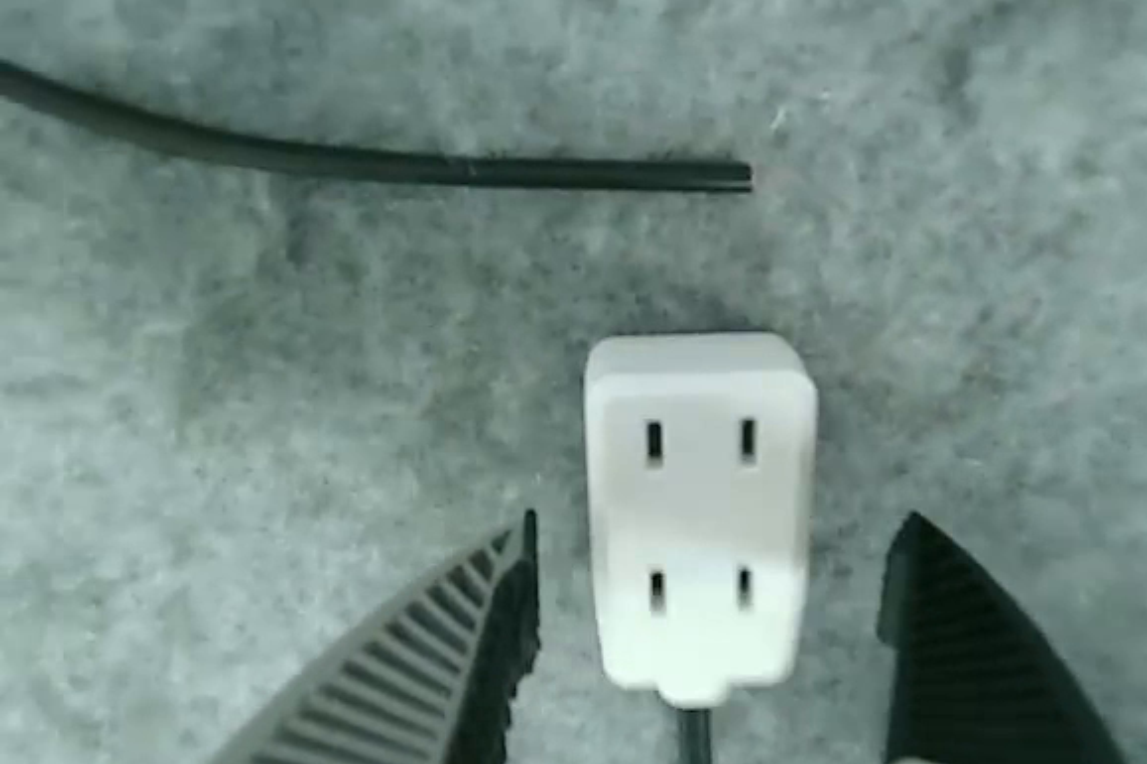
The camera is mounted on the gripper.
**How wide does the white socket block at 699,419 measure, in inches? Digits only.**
1.2

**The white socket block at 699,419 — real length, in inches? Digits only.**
2.1

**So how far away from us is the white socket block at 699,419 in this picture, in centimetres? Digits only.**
11.4

